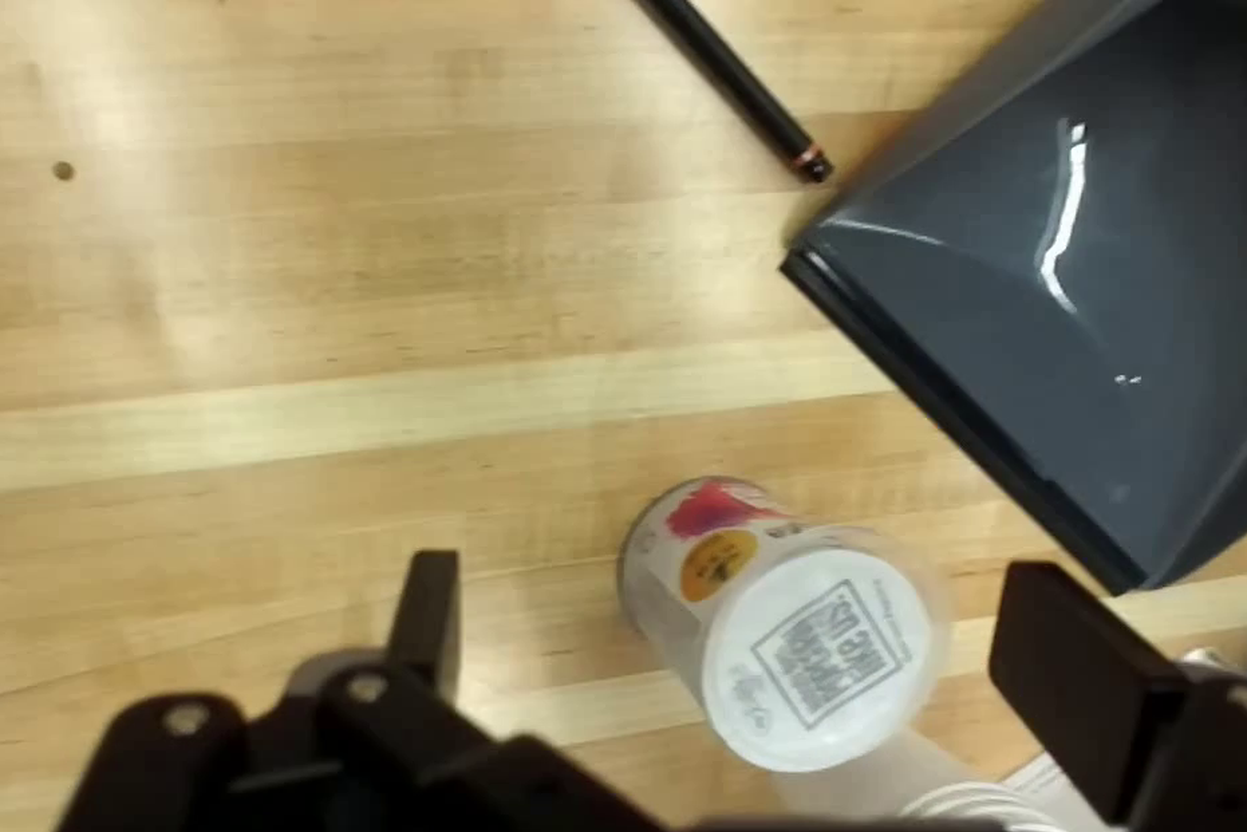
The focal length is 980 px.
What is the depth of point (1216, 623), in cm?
46.1
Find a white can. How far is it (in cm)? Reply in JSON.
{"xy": [781, 604], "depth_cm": 29.6}
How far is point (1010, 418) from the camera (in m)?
0.392
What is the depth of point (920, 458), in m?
0.397
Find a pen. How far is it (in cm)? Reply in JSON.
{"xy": [697, 42], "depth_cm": 32.7}
